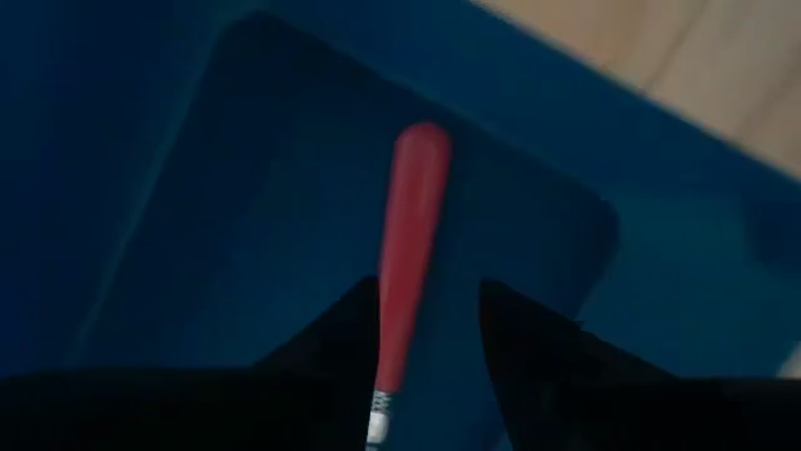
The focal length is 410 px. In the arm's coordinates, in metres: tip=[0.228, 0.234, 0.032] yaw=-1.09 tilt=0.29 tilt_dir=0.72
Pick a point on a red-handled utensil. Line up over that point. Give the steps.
Red-handled utensil: pixel (409, 238)
Going straight down, the gripper lands at: (439, 272)
Error right in the picture ≈ -0.011 m
Error up in the picture ≈ 0.014 m
Picture right, in the arm's axes = (cos(yaw), sin(yaw)) = (cos(-1.09), sin(-1.09)) = (0.462, -0.887)
Picture up, in the arm's axes = (-sin(yaw), cos(yaw)) = (0.887, 0.462)
Move = error right × picture right + error up × picture up = -0.011 × (0.462, -0.887) + 0.014 × (0.887, 0.462) = (0.007, 0.016) m
Target = tip + move = (0.228, 0.234) + (0.007, 0.016) = (0.235, 0.250) m
Distance to move = √(0.007² + 0.016²) = 0.017 m
Lined up to begin with (within 0.02 m)? 0.017 < 0.02, so yes
